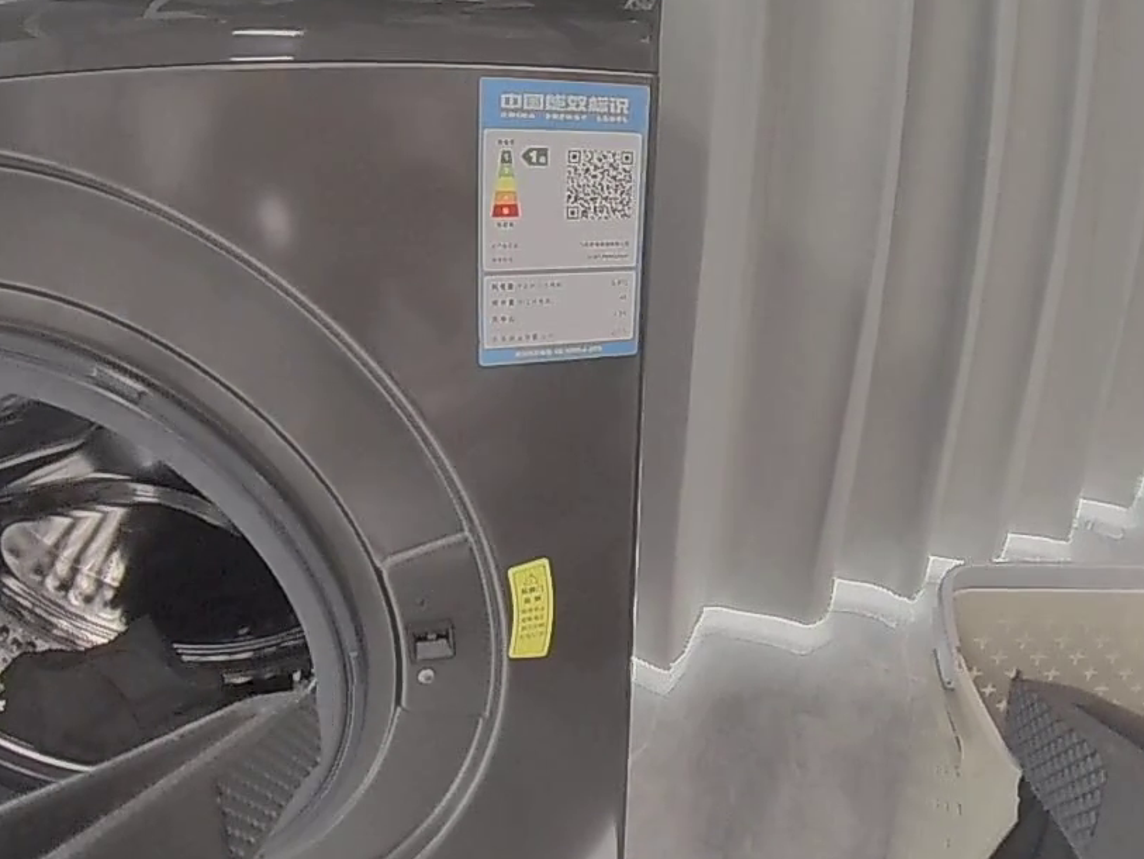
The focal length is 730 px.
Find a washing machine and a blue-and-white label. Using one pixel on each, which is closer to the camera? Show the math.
Washing machine: at (79, 199), depth ≈ 21.7 cm
Blue-and-white label: at (557, 147), depth ≈ 27.1 cm
Compare the depths: 21.7 < 27.1
Answer: washing machine
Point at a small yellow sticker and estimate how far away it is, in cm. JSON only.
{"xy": [529, 582], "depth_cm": 32.1}
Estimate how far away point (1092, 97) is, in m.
1.010
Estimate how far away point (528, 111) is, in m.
0.263
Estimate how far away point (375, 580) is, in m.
0.303
